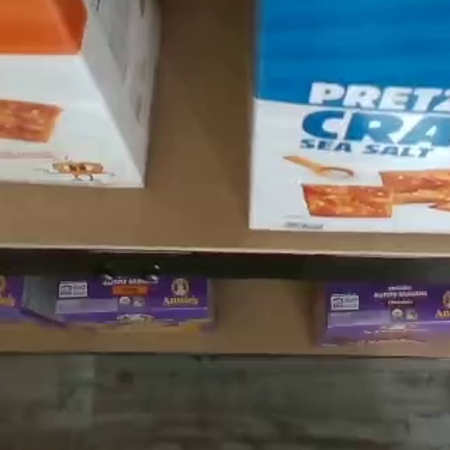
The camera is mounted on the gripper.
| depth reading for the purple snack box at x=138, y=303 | 783 mm |
